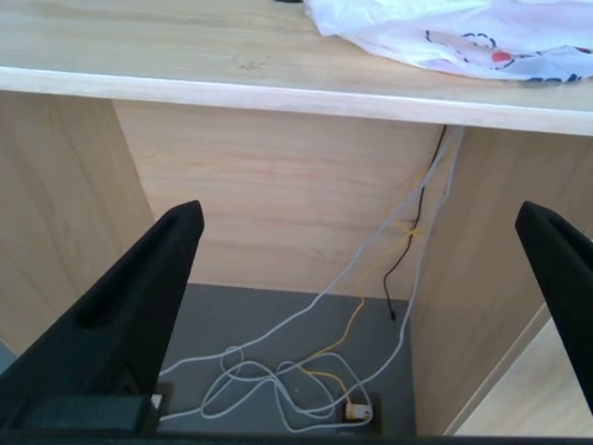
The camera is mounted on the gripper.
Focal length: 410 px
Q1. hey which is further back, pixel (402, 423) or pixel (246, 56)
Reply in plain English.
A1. Between pixel (402, 423) and pixel (246, 56), the one lying at greater depth is pixel (402, 423).

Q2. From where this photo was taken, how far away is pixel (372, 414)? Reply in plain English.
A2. The estimated depth of pixel (372, 414) from the camera is 101.3 centimetres.

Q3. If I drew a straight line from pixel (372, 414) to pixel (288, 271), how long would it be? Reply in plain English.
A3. The distance from pixel (372, 414) to pixel (288, 271) is 45.0 centimetres.

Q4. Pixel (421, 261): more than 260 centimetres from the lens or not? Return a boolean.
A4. false

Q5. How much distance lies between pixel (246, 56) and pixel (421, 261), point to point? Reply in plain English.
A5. Measured point to point, pixel (246, 56) and pixel (421, 261) are 85.9 centimetres apart.

